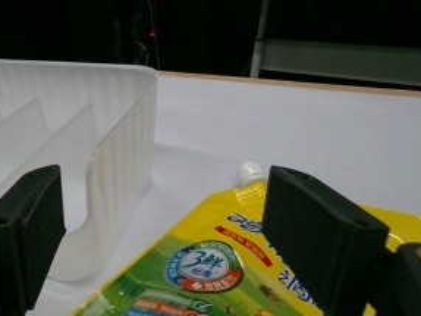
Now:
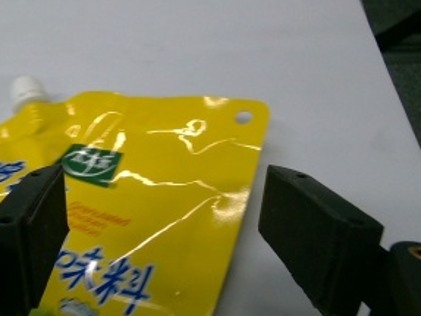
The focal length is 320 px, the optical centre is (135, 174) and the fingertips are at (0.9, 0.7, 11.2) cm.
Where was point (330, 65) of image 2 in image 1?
out of view
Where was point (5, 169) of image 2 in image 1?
[254, 224]
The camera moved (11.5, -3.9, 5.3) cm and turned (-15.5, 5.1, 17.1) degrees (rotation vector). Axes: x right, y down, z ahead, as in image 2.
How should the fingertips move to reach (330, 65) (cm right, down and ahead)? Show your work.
In image 1: out of view, so can't triangulate
Estimated depth ≈ 17.0 cm
Right of the camera = (x - centre x) · depth / focal length = (330 - 135) · 17.0 / 320 = 10.4 cm
Down from the camera = (y - centre y) · depth / focal length = (65 - 174) · 17.0 / 320 = -5.8 cm
Offset = (right, down, depth) - fingertips = (10.4, -5.8, 17.0) - (0.9, 0.7, 11.2) = (9.5, -6.5, 5.8) cm
Between the fingers? no
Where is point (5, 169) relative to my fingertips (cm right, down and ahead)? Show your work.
In image 1: (254, 224)
Lens distortion: small
Corrected for the turn = (254, 224) rotated by (15.5, -5.1, -17.1) degrees = (220, 106)
Parallax in x = 220 - 5 = 215 px
Pixels from centre = 220 - 135 = 85 px
Depth = (focal length · move right - pixels from centre · move ahead) / parallax = (320 · 11.5 - 85 · 5.3) / 215 = (3680 - 450.5) / 215 = 3229.5 / 215 = 15.0 cm
Right of the camera = (x - centre x) · depth / focal length = (5 - 135) · 15.0 / 320 = -6.1 cm
Down from the camera = (y - centre y) · depth / focal length = (169 - 174) · 15.0 / 320 = -0.2 cm
Offset = (right, down, depth) - fingertips = (-6.1, -0.2, 15.0) - (0.9, 0.7, 11.2) = (-7.0, -0.9, 3.8) cm
Between the fingers? no
